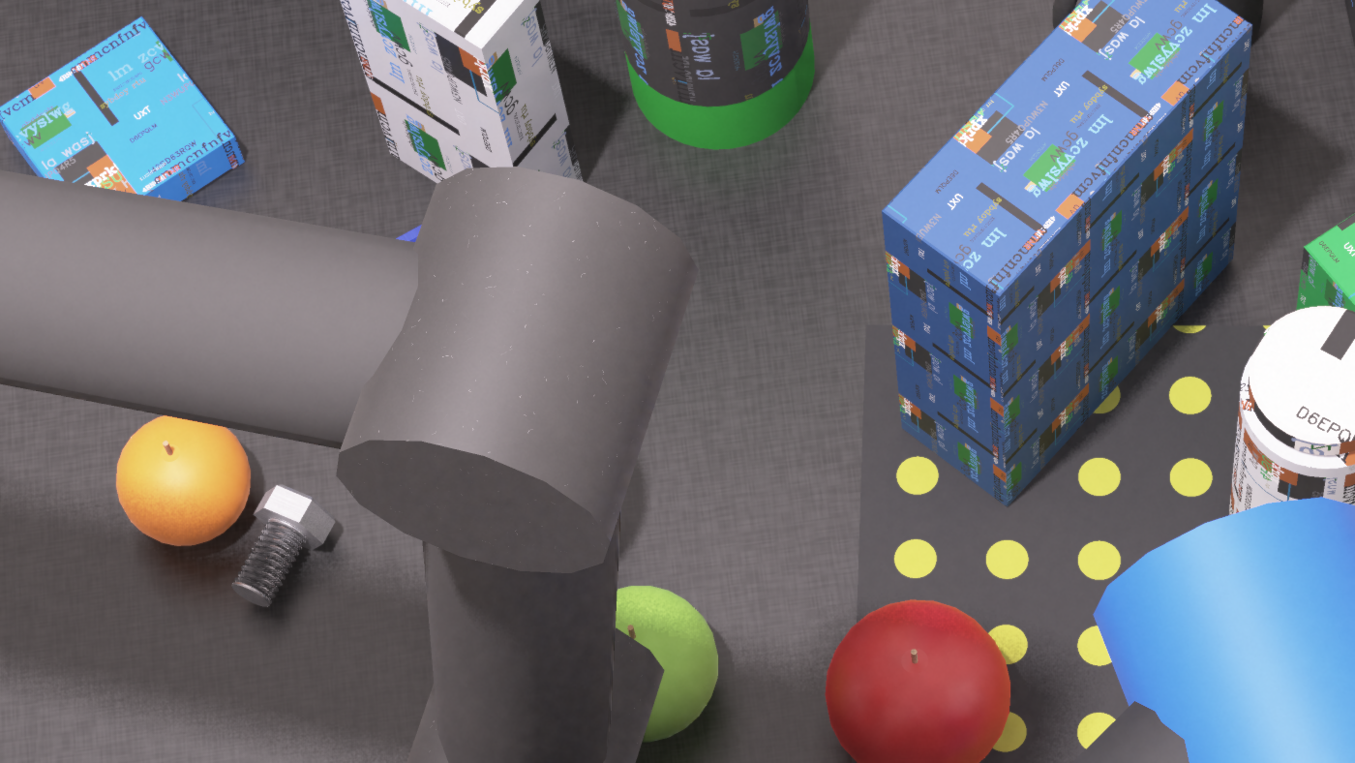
Operator: distance from camera to the box located at (123,122)?
Robot: 6 feet
Operator: Which of these two is further from the camera: the surface at (651,425), the surface at (254,308)?
Robot: the surface at (651,425)
Operator: Report the depth value at the bolt located at (281,541).
Robot: 5 feet
Operator: From the camera, how far is the surface at (921,630)?
Robot: 5 feet
